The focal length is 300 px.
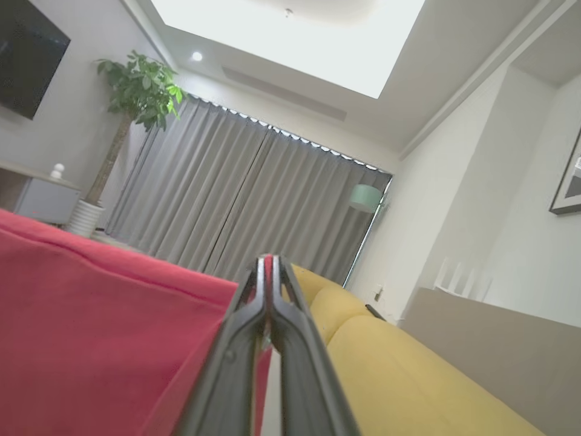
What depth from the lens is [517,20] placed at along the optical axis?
168.6cm

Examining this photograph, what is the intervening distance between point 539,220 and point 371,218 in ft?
7.01

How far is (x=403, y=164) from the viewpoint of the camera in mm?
3195

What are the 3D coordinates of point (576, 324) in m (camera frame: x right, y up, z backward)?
(0.862, -0.320, -0.908)

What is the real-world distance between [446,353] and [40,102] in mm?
3030

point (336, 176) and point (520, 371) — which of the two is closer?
point (520, 371)

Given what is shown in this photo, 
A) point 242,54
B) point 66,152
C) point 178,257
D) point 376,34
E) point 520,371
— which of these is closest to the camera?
point 520,371

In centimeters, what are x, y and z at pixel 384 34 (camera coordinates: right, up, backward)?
(66.8, 131.2, -227.5)

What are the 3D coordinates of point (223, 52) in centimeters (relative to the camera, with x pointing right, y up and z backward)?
(-71.2, 173.4, -320.2)

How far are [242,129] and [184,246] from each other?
5.107ft

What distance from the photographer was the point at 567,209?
115.5cm

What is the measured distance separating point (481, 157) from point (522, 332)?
1068 mm

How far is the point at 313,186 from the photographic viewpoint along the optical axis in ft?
11.52

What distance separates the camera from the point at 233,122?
3.66 metres

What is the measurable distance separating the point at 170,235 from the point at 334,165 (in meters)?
2.10

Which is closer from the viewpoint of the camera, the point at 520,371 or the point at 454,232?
the point at 520,371

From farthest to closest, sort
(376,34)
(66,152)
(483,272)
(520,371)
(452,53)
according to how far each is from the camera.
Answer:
(66,152), (376,34), (452,53), (483,272), (520,371)

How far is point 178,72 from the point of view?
3.75m

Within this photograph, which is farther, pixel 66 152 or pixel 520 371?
pixel 66 152

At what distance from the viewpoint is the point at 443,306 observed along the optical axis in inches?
46.65

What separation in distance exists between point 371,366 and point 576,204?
97.5 cm

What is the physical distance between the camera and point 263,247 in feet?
11.01

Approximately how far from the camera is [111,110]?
2.96 metres
